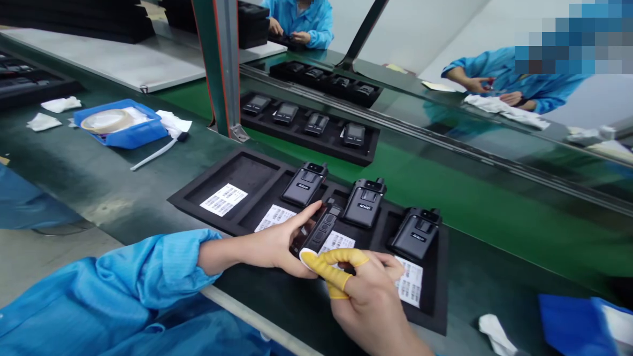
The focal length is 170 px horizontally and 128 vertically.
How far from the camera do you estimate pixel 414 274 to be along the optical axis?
33.8cm

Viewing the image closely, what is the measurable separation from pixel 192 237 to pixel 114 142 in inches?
12.73

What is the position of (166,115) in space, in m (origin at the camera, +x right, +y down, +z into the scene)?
(-0.392, -0.221, 0.389)

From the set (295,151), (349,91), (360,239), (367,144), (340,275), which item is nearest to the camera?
(340,275)

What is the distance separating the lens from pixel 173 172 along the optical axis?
31.5 centimetres

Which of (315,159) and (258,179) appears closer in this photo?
(258,179)

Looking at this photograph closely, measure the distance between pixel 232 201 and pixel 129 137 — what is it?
0.935ft

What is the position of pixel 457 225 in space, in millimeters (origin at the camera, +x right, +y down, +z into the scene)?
(592, 279, 902)

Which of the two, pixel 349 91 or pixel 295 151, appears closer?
pixel 295 151

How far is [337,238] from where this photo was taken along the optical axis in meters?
0.33

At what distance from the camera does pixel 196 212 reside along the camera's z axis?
25.5 centimetres

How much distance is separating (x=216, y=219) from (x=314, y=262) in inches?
7.07

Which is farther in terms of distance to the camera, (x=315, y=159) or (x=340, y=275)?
(x=315, y=159)

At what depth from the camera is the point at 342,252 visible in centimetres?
20.0

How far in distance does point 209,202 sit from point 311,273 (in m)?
0.23

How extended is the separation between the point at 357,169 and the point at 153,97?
0.67 metres

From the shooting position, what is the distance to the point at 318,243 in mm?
221

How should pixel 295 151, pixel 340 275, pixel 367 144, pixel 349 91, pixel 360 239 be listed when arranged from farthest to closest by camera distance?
pixel 349 91 > pixel 367 144 > pixel 295 151 > pixel 360 239 > pixel 340 275

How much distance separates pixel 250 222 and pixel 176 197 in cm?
14.5

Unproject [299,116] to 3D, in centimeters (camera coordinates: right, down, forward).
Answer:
(-5.9, -26.3, 57.4)

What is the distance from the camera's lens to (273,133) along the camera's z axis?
0.48 m

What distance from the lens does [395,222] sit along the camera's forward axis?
380 mm

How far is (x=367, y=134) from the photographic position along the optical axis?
0.60 meters
